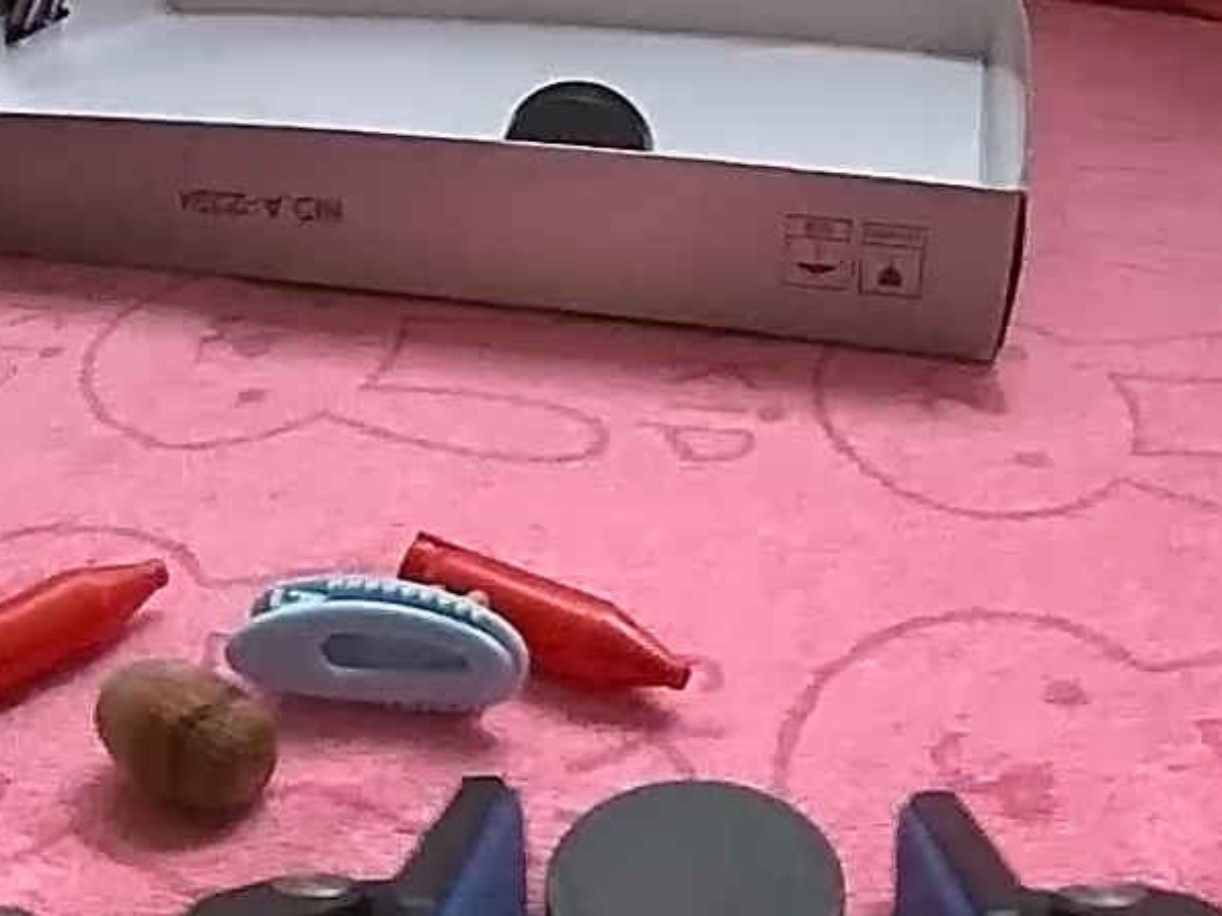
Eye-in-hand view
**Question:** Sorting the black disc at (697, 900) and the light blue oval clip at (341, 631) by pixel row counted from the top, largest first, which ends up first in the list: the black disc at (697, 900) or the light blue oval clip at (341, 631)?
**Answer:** the black disc

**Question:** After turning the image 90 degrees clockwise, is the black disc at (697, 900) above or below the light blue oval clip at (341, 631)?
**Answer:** below

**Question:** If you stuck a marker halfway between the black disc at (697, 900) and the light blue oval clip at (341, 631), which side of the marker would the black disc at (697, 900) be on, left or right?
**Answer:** right

